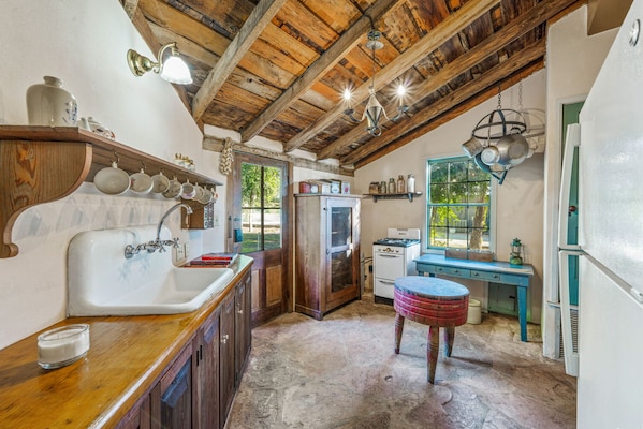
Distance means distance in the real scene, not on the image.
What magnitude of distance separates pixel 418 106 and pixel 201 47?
8.83ft

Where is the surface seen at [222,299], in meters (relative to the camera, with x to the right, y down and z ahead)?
(-0.51, 0.44, 1.38)

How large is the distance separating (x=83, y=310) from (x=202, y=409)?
66 cm

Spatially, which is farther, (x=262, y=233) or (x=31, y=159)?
(x=262, y=233)

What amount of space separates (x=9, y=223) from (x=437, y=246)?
4249 millimetres

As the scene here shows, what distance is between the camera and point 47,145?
30.4 inches

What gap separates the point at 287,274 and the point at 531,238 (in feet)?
10.2

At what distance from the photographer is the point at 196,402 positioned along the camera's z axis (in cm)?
113

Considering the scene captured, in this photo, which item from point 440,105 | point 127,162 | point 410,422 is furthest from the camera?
point 440,105

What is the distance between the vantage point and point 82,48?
111 centimetres

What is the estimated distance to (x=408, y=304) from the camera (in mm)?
2245

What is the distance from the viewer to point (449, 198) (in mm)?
3949

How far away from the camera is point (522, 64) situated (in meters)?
2.92

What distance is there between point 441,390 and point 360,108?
2909mm

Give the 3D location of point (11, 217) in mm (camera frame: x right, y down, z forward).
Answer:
(-908, 7, 771)

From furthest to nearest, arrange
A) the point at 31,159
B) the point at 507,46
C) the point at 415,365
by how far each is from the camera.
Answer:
1. the point at 507,46
2. the point at 415,365
3. the point at 31,159

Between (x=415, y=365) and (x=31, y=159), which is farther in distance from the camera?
(x=415, y=365)

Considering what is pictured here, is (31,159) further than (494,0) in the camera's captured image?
No

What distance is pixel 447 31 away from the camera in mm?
2185

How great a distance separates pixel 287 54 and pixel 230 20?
0.52 m

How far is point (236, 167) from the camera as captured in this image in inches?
119

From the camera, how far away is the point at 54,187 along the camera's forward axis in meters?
0.77

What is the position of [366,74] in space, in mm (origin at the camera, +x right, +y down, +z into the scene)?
(447, -1392, 2652)
